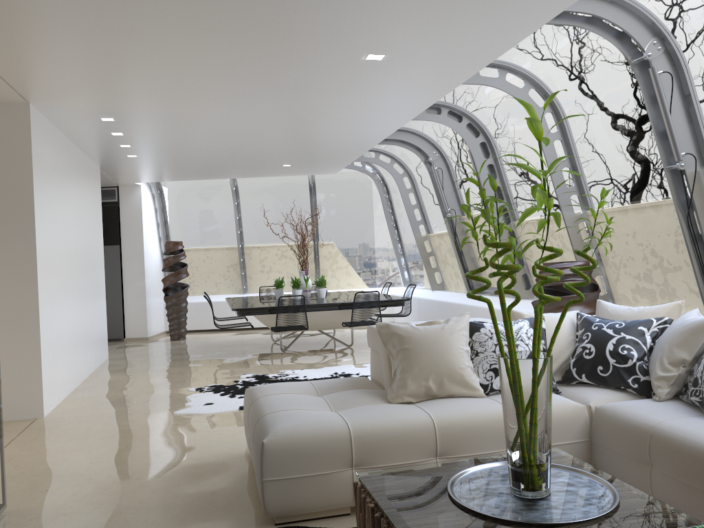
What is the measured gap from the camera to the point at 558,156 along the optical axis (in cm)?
656

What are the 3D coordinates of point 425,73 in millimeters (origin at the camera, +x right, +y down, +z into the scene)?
(635, -1633, 5238)

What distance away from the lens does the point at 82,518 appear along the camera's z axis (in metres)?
3.28

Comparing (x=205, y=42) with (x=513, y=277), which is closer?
(x=513, y=277)

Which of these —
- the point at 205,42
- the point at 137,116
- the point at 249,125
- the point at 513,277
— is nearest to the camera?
the point at 513,277

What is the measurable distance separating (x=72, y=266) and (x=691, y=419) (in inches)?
254

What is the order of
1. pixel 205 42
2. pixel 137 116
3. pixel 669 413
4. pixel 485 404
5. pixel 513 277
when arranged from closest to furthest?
pixel 513 277
pixel 669 413
pixel 485 404
pixel 205 42
pixel 137 116

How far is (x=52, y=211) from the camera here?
6275 millimetres

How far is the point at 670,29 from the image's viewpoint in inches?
181

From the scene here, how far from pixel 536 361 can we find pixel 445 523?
2.12 ft

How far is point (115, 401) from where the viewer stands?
6.20 meters

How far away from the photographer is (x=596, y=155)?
5.98 m

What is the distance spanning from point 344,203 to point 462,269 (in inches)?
149

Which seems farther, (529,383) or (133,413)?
(133,413)

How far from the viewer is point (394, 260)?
501 inches

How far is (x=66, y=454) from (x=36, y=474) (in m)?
0.40

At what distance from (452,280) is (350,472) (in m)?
7.60

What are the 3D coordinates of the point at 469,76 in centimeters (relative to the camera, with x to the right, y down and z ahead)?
(104, -165, 537)

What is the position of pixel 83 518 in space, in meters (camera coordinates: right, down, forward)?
(-1.44, 1.37, 3.28)

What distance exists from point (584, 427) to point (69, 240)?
5.92m

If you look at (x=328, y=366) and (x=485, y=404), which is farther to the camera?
(x=328, y=366)

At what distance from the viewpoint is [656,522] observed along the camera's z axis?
78.9 inches

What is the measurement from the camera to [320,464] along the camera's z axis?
3.06 metres
